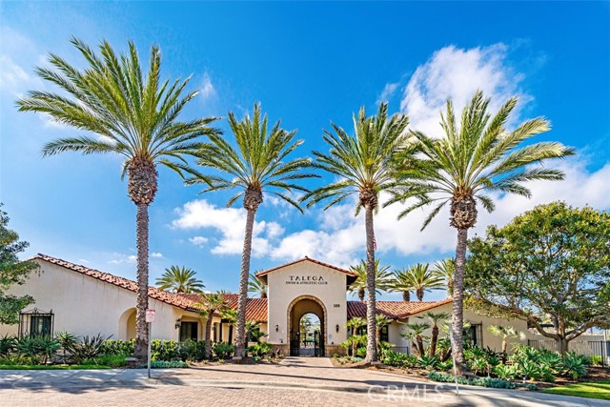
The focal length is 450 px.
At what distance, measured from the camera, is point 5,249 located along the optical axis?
19.8 meters

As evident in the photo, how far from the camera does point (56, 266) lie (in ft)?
74.8

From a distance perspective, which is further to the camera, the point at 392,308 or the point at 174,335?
the point at 392,308

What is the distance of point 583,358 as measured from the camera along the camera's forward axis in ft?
62.3

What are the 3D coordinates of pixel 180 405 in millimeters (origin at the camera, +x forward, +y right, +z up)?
(11305, -3139, -5100)

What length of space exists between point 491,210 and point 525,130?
4399 mm

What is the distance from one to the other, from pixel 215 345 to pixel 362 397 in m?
12.9

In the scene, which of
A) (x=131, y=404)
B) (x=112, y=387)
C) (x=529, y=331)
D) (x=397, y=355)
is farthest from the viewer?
(x=529, y=331)

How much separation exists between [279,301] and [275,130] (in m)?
11.2

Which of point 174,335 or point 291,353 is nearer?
point 174,335

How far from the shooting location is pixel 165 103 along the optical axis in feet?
65.8

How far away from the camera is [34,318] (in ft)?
73.6

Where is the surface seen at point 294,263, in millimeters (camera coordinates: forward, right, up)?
(29172, -652, -3911)

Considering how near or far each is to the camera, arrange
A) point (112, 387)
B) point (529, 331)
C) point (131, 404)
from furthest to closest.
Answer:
1. point (529, 331)
2. point (112, 387)
3. point (131, 404)

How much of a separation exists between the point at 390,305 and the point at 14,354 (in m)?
22.2

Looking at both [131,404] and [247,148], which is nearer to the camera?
[131,404]

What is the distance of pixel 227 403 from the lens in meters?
11.8

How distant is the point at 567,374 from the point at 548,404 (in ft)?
23.1

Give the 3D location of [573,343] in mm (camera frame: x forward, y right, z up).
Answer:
(26312, 15761, -8230)

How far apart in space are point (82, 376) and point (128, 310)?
8038 mm

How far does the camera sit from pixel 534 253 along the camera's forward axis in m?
21.7

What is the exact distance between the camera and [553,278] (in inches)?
833

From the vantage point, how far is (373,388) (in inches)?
589
